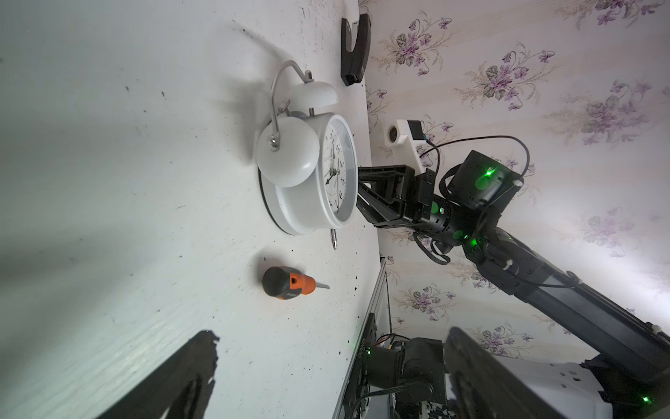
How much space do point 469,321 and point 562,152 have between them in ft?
1.588

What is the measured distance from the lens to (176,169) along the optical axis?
0.131m

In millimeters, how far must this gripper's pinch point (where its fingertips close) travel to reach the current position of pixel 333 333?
276

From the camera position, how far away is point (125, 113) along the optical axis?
0.109 metres

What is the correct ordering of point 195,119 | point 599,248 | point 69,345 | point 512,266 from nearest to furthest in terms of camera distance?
point 69,345, point 195,119, point 512,266, point 599,248

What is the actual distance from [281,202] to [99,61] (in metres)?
0.125

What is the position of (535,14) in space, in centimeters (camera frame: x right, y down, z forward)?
(41.9, -36.9, 48.0)

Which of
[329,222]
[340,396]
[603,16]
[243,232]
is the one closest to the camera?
[243,232]

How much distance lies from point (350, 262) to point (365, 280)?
0.117m

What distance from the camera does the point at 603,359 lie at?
29.1 cm

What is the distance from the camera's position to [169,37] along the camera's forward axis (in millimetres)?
129

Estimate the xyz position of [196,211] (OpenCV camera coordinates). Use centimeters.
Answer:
(-8.1, 0.2, 14.2)

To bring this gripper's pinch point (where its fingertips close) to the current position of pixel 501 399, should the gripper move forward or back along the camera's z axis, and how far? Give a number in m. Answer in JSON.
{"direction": "back", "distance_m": 0.031}

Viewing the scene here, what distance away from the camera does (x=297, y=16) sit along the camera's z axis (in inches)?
10.30

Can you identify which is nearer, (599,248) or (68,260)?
(68,260)

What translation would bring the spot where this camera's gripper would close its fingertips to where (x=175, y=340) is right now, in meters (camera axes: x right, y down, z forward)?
(-0.086, 0.018, 0.034)

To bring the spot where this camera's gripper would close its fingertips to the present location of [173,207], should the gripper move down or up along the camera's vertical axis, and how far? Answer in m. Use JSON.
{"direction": "up", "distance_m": 0.050}

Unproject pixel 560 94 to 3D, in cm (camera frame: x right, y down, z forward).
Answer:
(49.2, -22.4, 50.0)

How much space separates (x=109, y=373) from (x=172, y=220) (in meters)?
0.067

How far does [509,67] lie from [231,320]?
68.7 centimetres

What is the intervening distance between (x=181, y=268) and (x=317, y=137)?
0.117 metres

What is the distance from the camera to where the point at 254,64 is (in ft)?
0.632

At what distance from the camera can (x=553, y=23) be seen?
0.474 m

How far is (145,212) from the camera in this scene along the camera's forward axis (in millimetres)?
116

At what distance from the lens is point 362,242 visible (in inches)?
19.52

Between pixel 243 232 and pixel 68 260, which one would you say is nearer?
pixel 68 260

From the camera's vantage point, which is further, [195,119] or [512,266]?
[512,266]
